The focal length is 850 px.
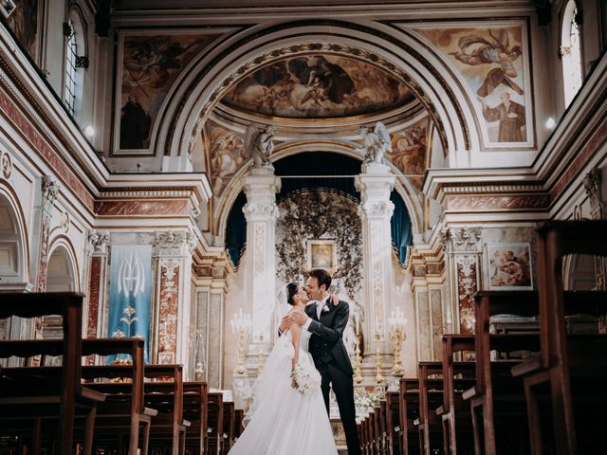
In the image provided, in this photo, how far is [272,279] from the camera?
867 inches

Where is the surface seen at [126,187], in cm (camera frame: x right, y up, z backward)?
(-377, 86, -1820)

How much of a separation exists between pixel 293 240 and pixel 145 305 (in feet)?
29.8

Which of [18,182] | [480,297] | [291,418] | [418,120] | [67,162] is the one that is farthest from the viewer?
[418,120]

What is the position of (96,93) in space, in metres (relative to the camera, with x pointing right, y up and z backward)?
(-4.50, 2.92, -18.55)

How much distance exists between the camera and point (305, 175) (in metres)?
25.0

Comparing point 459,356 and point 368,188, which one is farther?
point 368,188

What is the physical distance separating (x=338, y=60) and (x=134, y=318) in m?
10.4

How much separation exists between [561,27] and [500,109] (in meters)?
2.09

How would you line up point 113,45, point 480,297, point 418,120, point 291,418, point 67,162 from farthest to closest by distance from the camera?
point 418,120 → point 113,45 → point 67,162 → point 291,418 → point 480,297

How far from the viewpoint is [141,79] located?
62.2 feet

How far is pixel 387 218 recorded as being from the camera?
22.2 metres

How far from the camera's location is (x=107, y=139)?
18594mm

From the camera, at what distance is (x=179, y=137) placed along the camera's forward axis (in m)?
18.7

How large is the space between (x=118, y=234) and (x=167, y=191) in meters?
1.39

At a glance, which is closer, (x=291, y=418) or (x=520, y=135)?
(x=291, y=418)

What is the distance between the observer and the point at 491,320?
1748 cm

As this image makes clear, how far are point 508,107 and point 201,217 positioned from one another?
10646mm

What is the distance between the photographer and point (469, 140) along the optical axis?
18.6m

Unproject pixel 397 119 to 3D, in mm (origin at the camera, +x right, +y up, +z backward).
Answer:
(2805, 3199, -25375)

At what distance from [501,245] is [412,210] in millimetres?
8125

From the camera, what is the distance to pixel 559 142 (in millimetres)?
16156

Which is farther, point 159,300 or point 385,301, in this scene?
point 385,301
